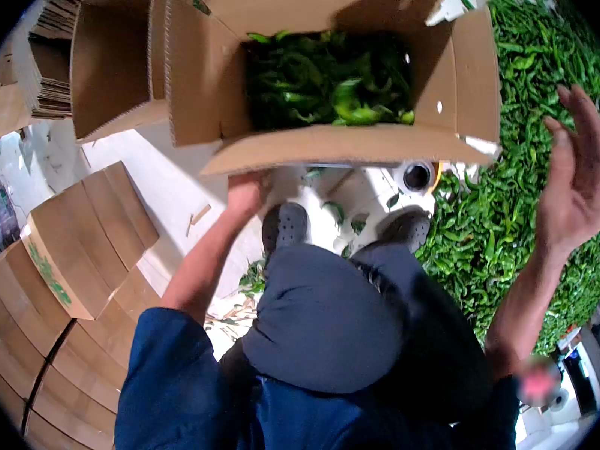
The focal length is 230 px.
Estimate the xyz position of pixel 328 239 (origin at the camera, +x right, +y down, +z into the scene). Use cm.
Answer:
(7.7, 4.0, 63.1)

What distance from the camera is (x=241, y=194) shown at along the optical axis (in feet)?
1.512

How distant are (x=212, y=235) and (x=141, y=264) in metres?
0.544

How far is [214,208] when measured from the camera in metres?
0.602

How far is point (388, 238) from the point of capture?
0.599 metres

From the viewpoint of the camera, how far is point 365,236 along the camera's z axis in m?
0.611

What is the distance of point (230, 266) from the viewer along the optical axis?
2.286ft

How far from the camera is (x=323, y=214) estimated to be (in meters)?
0.592

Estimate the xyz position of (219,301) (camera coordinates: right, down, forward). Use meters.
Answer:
(-0.299, 0.281, 0.782)

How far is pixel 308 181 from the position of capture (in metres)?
0.554

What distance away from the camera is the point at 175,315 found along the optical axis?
0.829 ft

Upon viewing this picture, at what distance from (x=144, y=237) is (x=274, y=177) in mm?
440

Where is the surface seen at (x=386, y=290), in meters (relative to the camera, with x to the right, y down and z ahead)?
(0.186, 0.141, 0.459)

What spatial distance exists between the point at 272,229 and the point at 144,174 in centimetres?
43.5

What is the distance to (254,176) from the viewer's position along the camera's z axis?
0.471m
